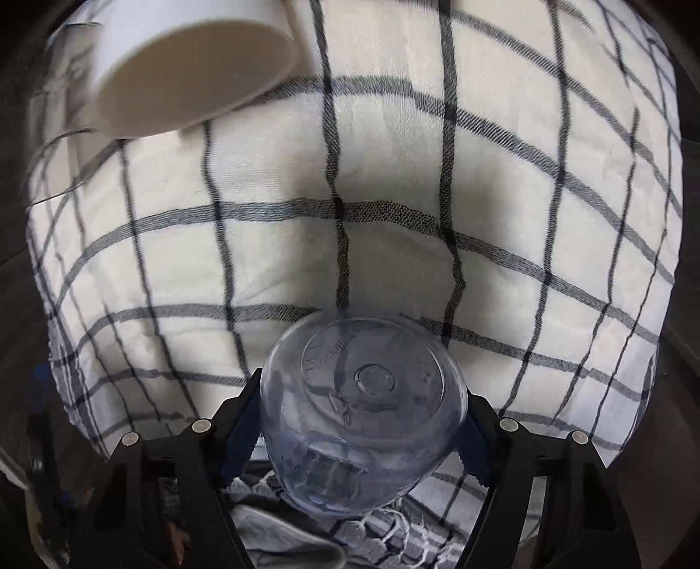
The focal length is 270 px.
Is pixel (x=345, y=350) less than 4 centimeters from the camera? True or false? false
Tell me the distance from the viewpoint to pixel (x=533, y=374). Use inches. 5.4 inches
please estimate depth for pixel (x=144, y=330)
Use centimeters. 13.9 centimeters
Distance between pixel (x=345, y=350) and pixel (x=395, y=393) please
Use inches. 0.8 inches
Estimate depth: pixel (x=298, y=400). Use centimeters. 7.4 centimeters
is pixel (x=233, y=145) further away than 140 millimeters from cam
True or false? false
